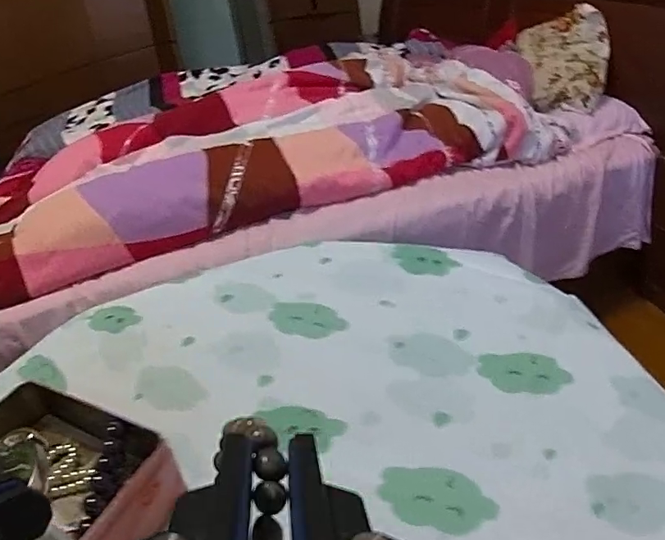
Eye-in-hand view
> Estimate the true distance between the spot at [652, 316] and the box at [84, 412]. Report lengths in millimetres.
~1514 millimeters
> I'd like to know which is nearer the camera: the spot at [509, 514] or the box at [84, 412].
the spot at [509, 514]
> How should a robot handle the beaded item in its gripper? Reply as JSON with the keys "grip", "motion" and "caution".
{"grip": "gentle but firm enough that the round beads don't slip", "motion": "lift and move slowly to limit swinging", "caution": "avoid snagging or pulling hard, as the string could break"}
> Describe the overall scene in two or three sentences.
A bedroom is seen from behind a dark gripper, which is holding a string of dark round beads above a surface covered in white cloth with green cloud shapes. An open container of jewelry sits at the lower left. Behind it is a bed with pink sheets, a colorful patchwork-style quilt and a floral pillow.
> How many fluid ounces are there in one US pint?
There are 16 US fluid ounces in one US pint.
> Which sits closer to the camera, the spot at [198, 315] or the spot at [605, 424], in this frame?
the spot at [605, 424]
